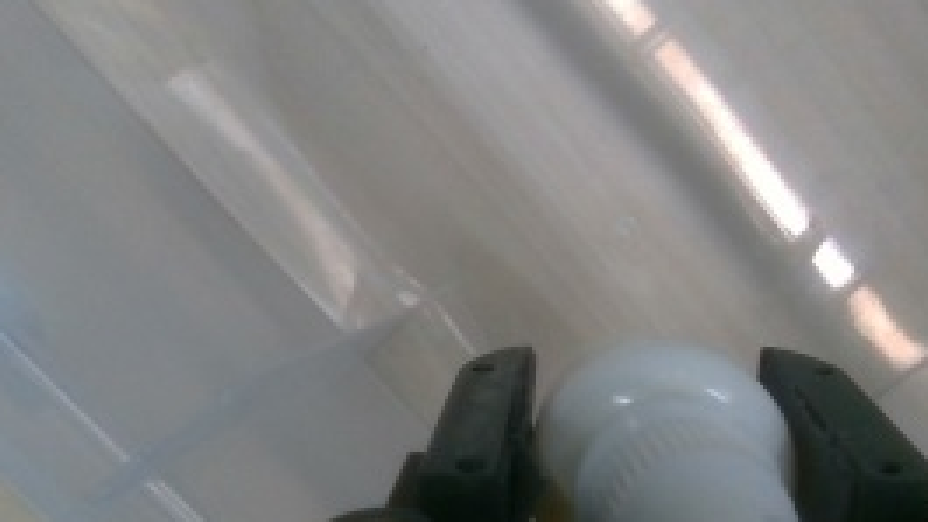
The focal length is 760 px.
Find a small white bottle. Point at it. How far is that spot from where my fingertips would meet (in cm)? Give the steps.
Where the fingertips would meet: at (632, 401), depth ~ 11.2 cm
Small white bottle: at (667, 499), depth ~ 7.4 cm
Ahead = object depth - fingertip depth = 7.4 - 11.2 = -3.8 cm
Right of the fingertips ~ 0.0 cm
Down from the fingertips ~ 0.7 cm
Total distance = sqrt(ahead**2 + right**2 + down**2) = sqrt((-3.8)**2 + 0.0**2 + 0.7**2) = 3.9 cm
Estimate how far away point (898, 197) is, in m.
0.179
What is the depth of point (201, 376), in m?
0.188
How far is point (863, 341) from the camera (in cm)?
18.6
